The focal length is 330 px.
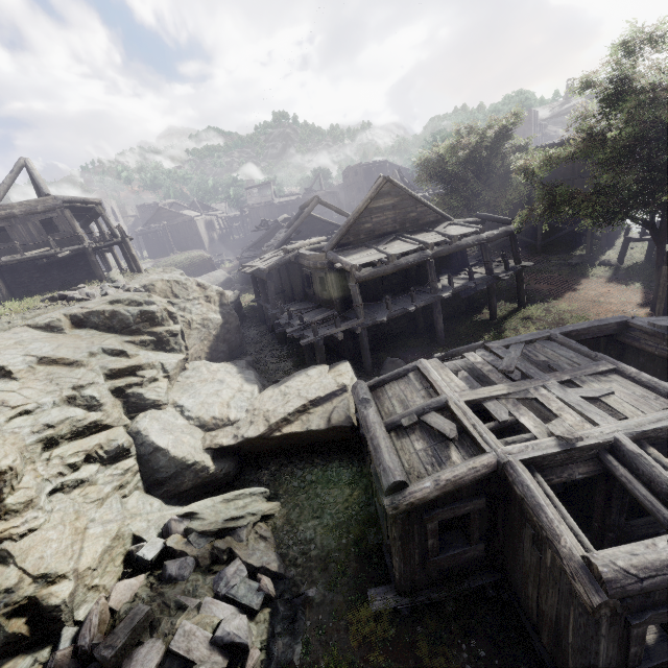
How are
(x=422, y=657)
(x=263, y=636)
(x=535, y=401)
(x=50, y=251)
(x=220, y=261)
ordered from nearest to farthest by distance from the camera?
(x=422, y=657) < (x=263, y=636) < (x=535, y=401) < (x=50, y=251) < (x=220, y=261)

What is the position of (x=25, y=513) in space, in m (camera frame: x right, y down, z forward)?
(-6.85, 3.98, 7.42)

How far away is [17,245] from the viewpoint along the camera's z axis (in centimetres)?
1869

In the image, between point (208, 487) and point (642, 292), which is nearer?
point (208, 487)

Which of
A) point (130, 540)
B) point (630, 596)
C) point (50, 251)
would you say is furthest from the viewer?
point (50, 251)

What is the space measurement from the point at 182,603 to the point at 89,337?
9488 mm

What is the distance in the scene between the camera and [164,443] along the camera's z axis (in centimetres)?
1073

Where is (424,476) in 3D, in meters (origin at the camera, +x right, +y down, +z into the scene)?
(1.91, 3.01, 7.05)

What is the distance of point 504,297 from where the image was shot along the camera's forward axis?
902 inches

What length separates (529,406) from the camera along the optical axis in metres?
8.03

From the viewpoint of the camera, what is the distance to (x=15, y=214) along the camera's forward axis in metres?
20.0

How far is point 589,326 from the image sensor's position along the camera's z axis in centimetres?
1095

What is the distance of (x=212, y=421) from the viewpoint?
39.2 ft

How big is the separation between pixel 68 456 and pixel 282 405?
6.13 meters

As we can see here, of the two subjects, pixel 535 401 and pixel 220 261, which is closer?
pixel 535 401

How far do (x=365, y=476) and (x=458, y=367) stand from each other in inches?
182

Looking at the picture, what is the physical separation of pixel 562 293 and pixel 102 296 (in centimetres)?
2659

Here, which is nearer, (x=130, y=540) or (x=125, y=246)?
(x=130, y=540)

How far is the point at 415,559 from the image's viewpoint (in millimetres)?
7180

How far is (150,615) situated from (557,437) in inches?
361

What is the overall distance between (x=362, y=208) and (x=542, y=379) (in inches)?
483

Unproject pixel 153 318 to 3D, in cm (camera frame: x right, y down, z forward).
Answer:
(-784, -66, 1454)

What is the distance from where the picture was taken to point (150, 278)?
18938mm
